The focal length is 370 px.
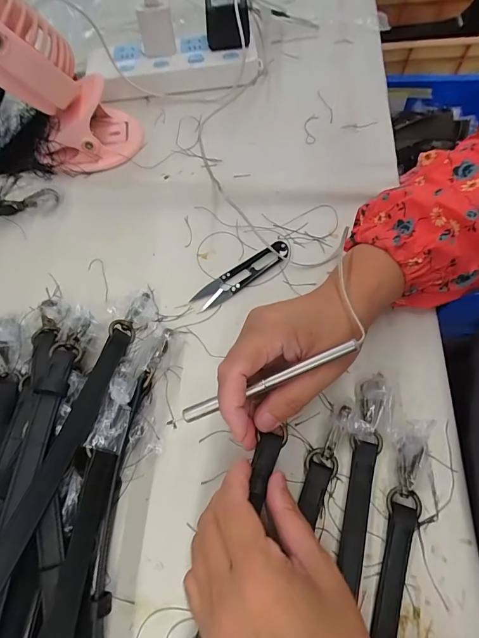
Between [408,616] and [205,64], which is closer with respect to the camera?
[408,616]

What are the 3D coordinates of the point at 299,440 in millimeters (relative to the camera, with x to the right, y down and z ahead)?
(46, 94, 286)

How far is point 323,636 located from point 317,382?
12.8 cm

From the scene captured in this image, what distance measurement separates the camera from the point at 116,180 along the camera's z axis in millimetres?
389

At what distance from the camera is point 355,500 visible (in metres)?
0.276

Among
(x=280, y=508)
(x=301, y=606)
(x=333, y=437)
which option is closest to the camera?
(x=301, y=606)

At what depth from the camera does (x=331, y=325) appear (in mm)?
244

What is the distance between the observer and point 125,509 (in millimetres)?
269

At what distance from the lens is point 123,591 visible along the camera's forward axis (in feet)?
0.819

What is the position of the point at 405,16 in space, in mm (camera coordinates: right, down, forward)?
(526, -958, 1170)

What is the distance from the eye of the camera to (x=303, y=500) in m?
0.264

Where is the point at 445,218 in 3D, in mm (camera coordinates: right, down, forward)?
(150, -74, 270)

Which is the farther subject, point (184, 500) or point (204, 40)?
point (204, 40)

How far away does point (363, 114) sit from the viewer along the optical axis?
0.406 m

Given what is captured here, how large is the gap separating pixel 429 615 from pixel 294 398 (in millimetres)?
158

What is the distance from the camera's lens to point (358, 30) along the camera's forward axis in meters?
0.460

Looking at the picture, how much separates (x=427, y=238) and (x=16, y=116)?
0.431 m

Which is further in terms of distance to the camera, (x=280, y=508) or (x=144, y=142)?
(x=144, y=142)

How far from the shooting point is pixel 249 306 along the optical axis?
1.093 feet

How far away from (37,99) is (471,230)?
362 mm

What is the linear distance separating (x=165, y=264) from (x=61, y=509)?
218 millimetres

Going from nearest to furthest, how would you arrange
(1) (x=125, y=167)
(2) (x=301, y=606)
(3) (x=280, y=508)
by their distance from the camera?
(2) (x=301, y=606) → (3) (x=280, y=508) → (1) (x=125, y=167)

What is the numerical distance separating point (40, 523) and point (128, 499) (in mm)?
58
